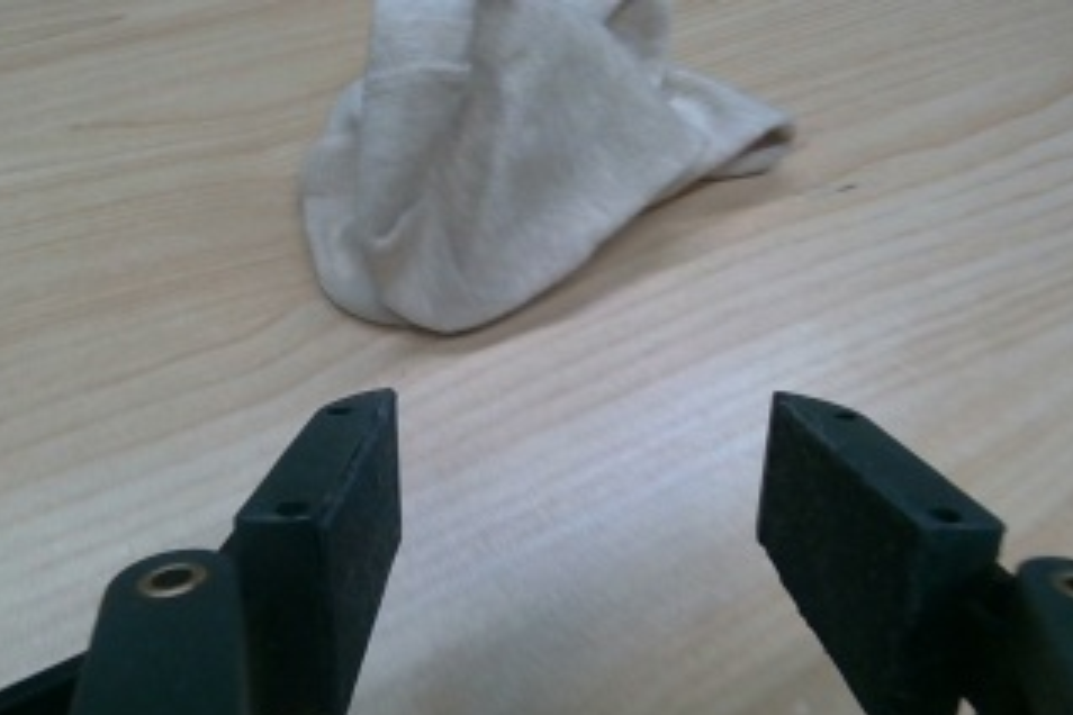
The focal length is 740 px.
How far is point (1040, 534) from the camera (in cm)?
14.5
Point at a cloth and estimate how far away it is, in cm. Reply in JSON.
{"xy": [521, 126], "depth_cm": 15.4}
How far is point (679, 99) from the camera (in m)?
0.20
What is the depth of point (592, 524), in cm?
14.3
